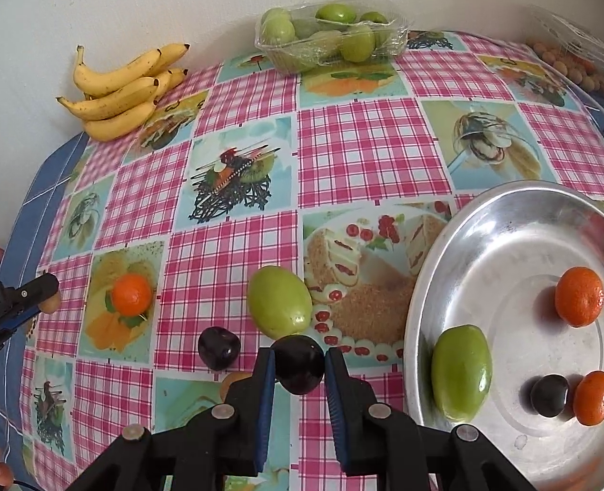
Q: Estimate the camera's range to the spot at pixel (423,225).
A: 19.5cm
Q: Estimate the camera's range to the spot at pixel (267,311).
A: 16.3cm
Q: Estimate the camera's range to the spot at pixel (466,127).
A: 22.6cm
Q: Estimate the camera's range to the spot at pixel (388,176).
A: 22.2cm
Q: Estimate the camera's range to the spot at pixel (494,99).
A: 23.5cm
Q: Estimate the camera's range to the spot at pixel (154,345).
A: 20.6cm
